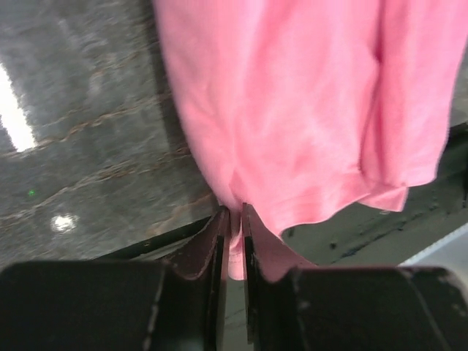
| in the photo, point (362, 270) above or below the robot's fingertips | below |
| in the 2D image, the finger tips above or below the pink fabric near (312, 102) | below |
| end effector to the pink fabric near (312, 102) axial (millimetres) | 60 |
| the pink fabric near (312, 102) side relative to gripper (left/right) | right |
